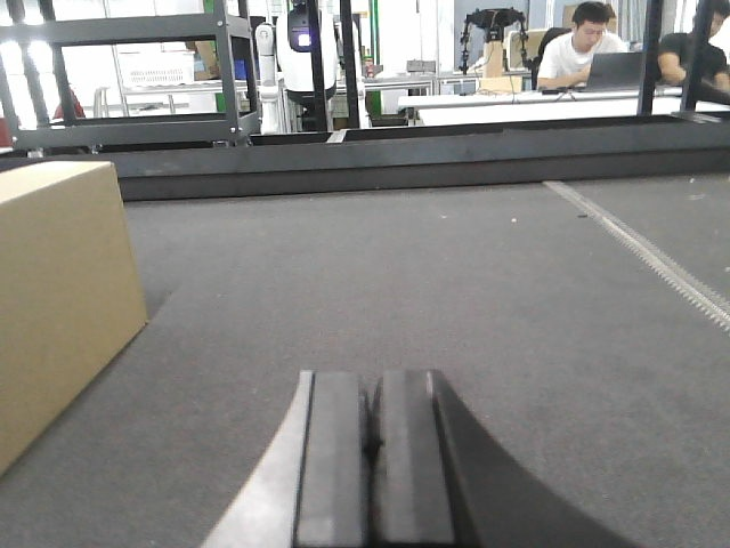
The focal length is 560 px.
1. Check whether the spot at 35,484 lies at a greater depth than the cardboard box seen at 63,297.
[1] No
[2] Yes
[1] No
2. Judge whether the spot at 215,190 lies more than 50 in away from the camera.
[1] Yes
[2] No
[2] No
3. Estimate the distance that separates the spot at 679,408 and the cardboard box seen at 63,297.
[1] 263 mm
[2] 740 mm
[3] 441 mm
[3] 441 mm
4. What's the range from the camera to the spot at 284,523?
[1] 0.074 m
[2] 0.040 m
[1] 0.074 m
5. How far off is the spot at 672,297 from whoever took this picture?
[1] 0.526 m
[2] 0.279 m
[1] 0.526 m
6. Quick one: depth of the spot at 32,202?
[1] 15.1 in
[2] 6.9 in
[1] 15.1 in
